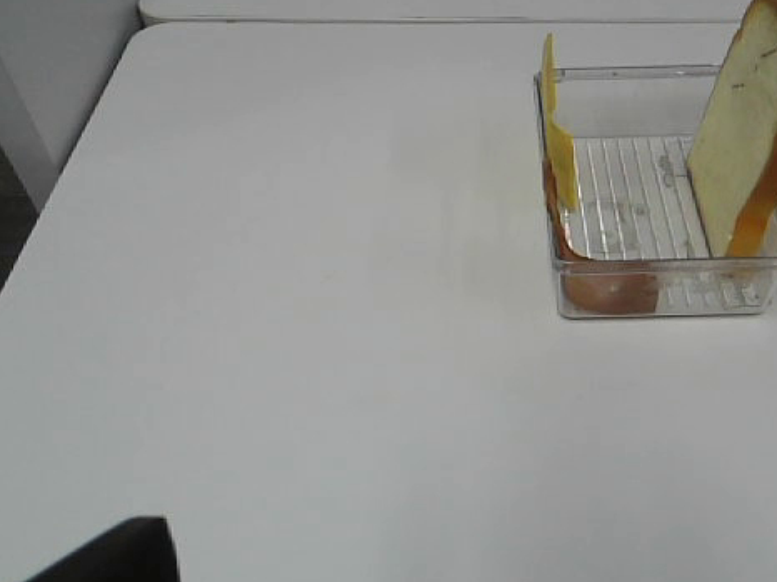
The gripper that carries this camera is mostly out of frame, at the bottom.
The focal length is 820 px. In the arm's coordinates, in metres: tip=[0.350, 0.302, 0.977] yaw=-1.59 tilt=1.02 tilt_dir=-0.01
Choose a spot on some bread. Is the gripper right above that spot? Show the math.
Bread: at (761, 114)
Spot straight below the gripper: below the image
Offset right in the image: about 0.142 m
Offset up in the image: about 0.327 m
Image right, in the arm's axes = (cos(yaw), sin(yaw)) = (cos(-1.59), sin(-1.59)) = (-0.019, -1.000)
Image up, in the arm's axes = (-sin(yaw), cos(yaw)) = (1.000, -0.019)
Move = offset right * image right + offset up * image up = 0.142 * (-0.019, -1.000) + 0.327 * (1.000, -0.019) = (0.324, -0.148) m
New position = tip + move = (0.350, 0.302) + (0.324, -0.148) = (0.674, 0.154) m
Distance to move = sqrt(0.324^2 + (-0.148)^2) = 0.356 m
Lined up (within 0.02 m)? 0.356 >= 0.02, so no
